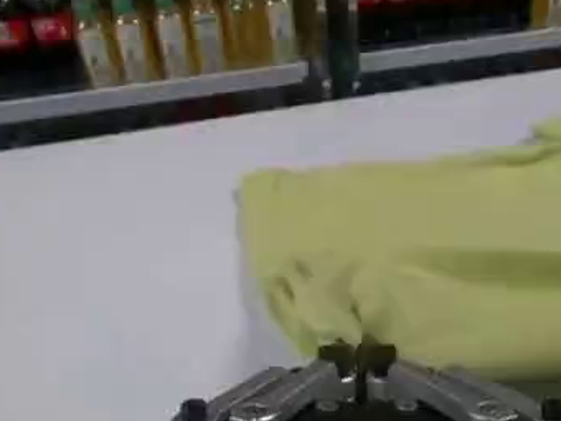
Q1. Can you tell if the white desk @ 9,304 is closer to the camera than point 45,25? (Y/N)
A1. Y

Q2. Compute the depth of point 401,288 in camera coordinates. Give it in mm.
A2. About 299 millimetres

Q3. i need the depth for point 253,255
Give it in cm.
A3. About 35.6 centimetres

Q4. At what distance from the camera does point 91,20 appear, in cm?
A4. About 106.0 centimetres

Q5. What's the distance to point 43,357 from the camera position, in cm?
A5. About 30.4 centimetres

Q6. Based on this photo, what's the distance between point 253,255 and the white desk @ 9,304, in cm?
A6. About 15.5 centimetres

